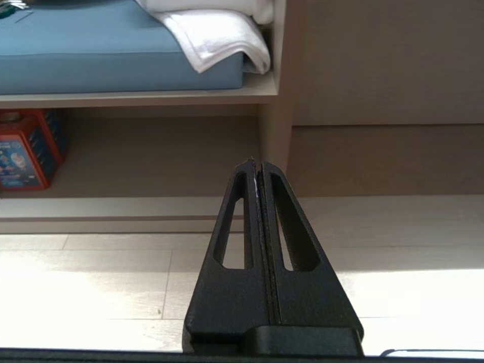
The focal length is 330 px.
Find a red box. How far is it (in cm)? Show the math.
Location: (10, 141)
Endpoints: (0, 121), (34, 189)
Apparent span = √((34 - 0)² + (189 - 121)²) = 76 px
Real span ≈ 20.7 cm
Distance from the camera = focal length × real span / apparent span = 330 × 20.7 / 76 = 89.9 cm
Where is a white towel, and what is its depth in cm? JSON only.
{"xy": [214, 33], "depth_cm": 61.9}
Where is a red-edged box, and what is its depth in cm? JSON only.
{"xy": [46, 116], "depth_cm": 97.5}
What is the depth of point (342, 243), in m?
0.902
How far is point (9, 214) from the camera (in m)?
0.913
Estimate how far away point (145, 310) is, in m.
0.782
